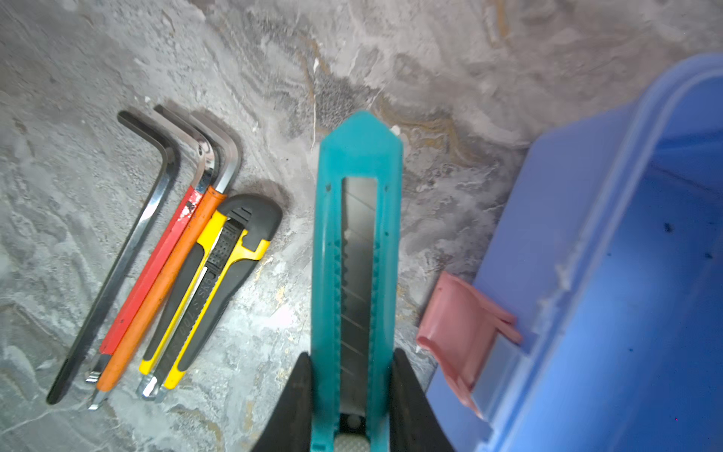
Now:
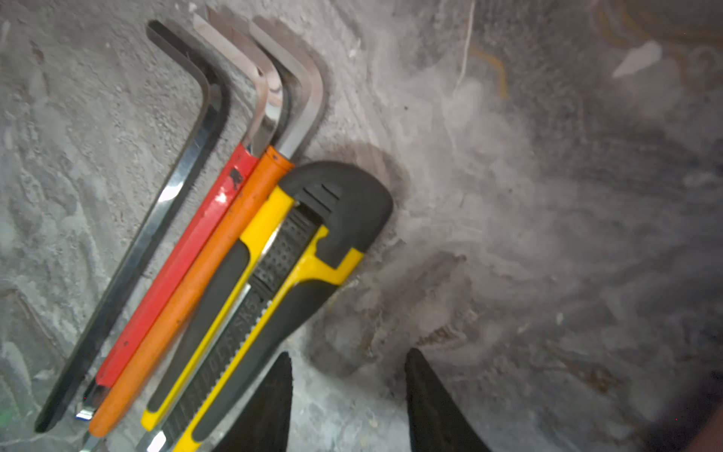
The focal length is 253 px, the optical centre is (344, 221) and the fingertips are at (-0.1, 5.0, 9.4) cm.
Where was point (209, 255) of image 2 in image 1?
[178, 254]
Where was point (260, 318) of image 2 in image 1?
[214, 287]
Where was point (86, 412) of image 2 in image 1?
[93, 376]
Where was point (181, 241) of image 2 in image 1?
[157, 248]
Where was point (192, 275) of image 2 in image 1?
[167, 268]
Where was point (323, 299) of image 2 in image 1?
[251, 270]
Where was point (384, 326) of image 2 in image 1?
[290, 281]
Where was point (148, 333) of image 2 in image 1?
[139, 310]
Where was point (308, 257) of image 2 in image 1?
[238, 247]
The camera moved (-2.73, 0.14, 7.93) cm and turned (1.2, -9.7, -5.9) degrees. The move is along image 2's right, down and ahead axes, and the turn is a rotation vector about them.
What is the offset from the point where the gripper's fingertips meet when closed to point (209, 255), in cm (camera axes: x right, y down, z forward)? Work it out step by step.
In image 1: (178, 254)
Lens distortion: small
Corrected for the turn = (178, 254) rotated by (-1.2, 9.7, 5.9) degrees = (231, 243)
Disparity in x = 231 - 209 = 22 px
Pixels from centre = 231 - 344 = -113 px
Depth = (focal length * move right - pixels from centre * move ahead) / disparity = (253 * (-2.73) - (-113) * 7.93) / 22 = (-690.69 - (-896.09)) / 22 = 205.4 / 22 = 9.3 cm
Right of the camera = (x - centre x) * depth / focal length = (209 - 344) * 9.3 / 253 = -5.0 cm
Down from the camera = (y - centre y) * depth / focal length = (255 - 221) * 9.3 / 253 = 1.2 cm
From the fingertips = (right, down, depth) - fingertips = (-5.0, 1.2, 9.3) - (-0.1, 5.0, 9.4) = (-4.9, -3.8, -0.1) cm
Is that point where the fingertips would close? no
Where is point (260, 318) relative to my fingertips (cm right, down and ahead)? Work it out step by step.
In image 1: (214, 287)
Lens distortion: small
Corrected for the turn = (214, 287) rotated by (-1.2, 9.7, 5.9) degrees = (258, 277)
Disparity in y = 277 - 318 = -41 px
Pixels from centre = 277 - 221 = 56 px
Depth = (focal length * move down - pixels from centre * move ahead) / disparity = (253 * 0.14 - 56 * 7.93) / (-41) = (35.42 - 444.08) / (-41) = -408.66 / (-41) = 10.0 cm
Right of the camera ~ -3.3 cm
Down from the camera ~ 3.6 cm
From the fingertips = (right, down, depth) - fingertips = (-3.3, 3.6, 10.0) - (-0.1, 5.0, 9.4) = (-3.2, -1.4, 0.6) cm
Is that point where the fingertips would close? maybe
